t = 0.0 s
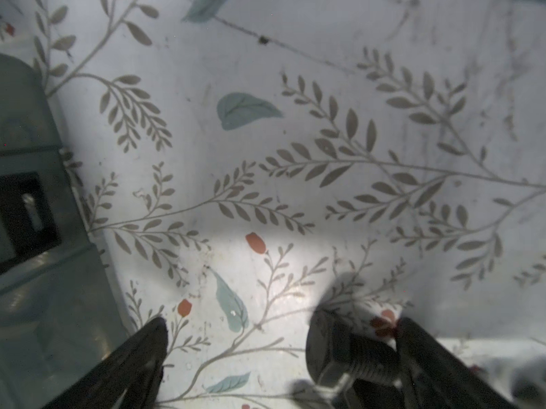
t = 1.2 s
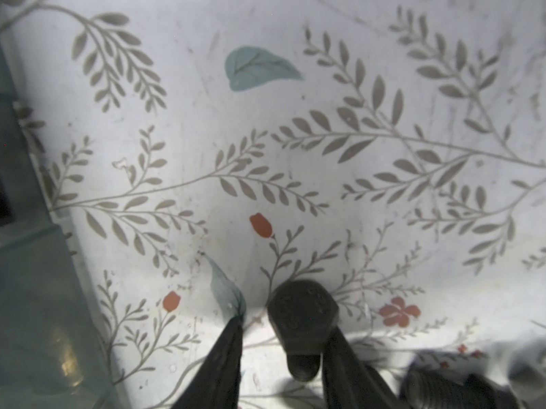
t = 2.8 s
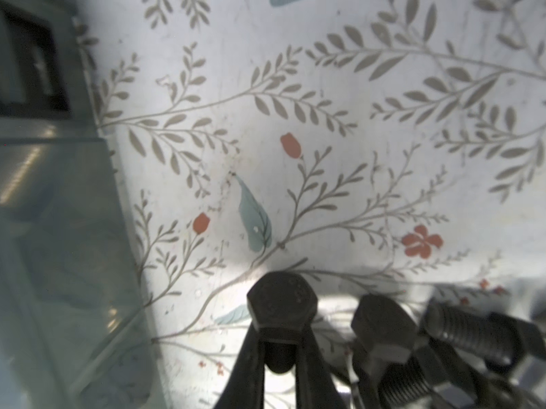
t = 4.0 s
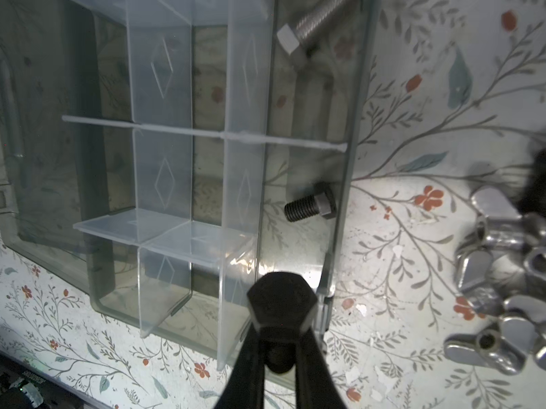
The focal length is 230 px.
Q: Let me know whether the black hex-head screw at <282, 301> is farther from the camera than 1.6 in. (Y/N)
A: Y
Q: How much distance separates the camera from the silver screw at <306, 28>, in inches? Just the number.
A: 5.2
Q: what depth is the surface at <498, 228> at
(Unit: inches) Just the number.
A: 4.9
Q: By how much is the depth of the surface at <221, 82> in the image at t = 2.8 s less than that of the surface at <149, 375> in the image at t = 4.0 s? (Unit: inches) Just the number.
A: 7.8
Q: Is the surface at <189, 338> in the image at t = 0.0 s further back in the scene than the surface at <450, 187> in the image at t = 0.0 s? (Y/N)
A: Y
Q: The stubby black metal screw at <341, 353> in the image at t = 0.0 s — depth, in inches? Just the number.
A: 3.3
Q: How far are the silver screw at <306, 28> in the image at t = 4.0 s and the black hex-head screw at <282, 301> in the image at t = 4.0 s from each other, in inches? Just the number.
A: 5.5
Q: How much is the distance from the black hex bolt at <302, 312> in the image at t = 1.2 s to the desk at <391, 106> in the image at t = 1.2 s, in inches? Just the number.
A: 2.8
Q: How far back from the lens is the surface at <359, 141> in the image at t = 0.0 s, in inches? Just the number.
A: 3.0
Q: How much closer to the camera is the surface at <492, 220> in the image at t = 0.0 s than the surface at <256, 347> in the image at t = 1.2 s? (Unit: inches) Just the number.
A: 1.0
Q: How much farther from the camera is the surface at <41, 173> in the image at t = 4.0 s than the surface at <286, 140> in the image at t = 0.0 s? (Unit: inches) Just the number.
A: 7.4
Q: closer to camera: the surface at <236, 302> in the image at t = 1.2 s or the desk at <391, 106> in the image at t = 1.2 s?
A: desk at <391, 106> in the image at t = 1.2 s
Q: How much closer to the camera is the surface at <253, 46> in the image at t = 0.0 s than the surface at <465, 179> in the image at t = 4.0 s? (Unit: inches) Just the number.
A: 2.5
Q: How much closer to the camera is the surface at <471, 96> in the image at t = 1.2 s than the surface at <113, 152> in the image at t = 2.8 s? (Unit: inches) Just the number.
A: 1.3
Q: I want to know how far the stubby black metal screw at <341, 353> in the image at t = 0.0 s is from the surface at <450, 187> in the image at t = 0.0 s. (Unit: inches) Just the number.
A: 2.6
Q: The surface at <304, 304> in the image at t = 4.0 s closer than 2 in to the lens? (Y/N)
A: N
